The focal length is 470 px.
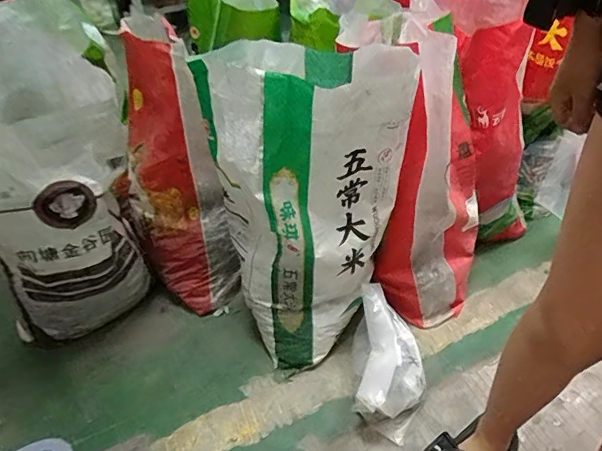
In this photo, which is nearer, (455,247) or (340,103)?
(340,103)

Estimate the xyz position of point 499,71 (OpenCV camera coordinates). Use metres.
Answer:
(0.373, -0.290, 0.849)

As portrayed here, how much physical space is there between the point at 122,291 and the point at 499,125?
2.887ft

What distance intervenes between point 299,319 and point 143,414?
1.222ft

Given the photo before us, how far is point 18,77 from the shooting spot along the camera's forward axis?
93.3 cm

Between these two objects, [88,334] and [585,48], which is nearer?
[585,48]

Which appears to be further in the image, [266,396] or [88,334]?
[88,334]

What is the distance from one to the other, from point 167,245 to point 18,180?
0.363 metres

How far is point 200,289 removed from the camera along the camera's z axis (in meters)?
1.122

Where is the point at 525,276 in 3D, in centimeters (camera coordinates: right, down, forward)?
(55.2, 12.5, 110.9)

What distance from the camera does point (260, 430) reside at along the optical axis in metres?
0.900

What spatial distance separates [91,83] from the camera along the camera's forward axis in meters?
0.878

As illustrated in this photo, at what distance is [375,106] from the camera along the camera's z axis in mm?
713

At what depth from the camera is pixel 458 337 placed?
99.6 centimetres

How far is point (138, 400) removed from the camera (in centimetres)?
99.4

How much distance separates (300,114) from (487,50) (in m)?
0.393

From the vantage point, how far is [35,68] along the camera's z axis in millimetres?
947

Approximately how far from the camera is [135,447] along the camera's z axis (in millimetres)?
907

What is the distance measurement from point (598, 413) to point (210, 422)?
0.731 metres

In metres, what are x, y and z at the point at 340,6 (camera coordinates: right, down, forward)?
(0.098, -0.545, 1.154)

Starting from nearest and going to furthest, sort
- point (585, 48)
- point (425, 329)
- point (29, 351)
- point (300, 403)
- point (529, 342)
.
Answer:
point (585, 48) < point (529, 342) < point (300, 403) < point (425, 329) < point (29, 351)

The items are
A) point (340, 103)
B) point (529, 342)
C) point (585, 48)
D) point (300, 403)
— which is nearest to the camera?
point (585, 48)

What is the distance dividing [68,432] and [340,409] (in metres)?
0.531
